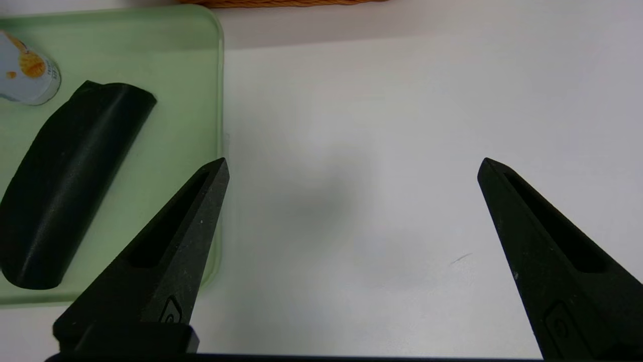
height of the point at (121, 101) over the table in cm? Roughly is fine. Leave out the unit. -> 4
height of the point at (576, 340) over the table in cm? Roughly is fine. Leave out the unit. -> 21
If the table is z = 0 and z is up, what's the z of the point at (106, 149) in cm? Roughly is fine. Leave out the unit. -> 3
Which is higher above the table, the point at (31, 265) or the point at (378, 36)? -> point at (31, 265)
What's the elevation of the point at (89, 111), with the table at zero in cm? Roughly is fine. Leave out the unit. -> 4
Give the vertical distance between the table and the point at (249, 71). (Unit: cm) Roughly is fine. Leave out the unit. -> 0
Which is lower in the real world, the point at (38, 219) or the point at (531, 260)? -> point at (38, 219)
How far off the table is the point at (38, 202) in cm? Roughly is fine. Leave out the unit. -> 4
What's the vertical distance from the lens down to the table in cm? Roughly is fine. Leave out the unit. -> 28
